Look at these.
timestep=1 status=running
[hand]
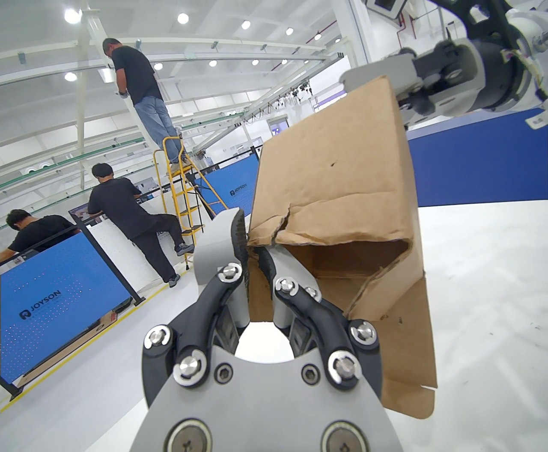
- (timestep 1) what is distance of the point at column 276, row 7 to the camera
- 12.6 feet
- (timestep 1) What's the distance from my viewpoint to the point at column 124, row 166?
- 19.5 feet
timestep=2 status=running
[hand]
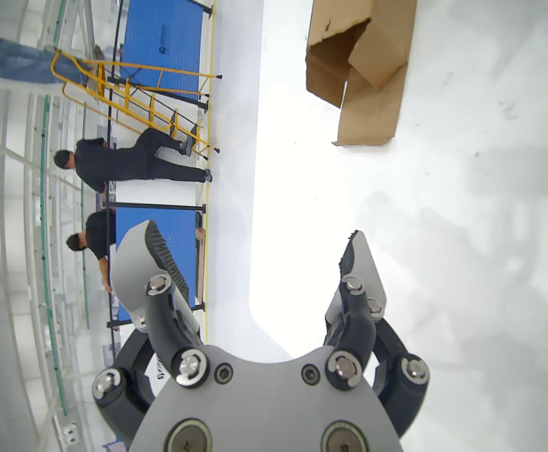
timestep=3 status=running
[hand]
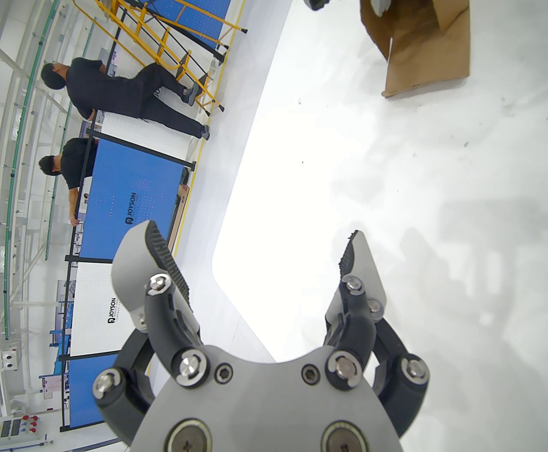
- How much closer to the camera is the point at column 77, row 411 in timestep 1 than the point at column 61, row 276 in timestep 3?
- 8.8 feet
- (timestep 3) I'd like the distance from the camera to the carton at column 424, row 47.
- 0.6 feet
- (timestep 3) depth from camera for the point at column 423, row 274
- 0.6 feet
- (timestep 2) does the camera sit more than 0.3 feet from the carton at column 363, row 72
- Yes
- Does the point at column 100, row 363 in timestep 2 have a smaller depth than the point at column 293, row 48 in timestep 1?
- Yes
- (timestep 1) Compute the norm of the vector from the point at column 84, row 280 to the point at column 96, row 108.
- 15.3 feet
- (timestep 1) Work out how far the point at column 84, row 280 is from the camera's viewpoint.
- 6.9 feet
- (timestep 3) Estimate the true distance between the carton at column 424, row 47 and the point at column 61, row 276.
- 19.2 feet
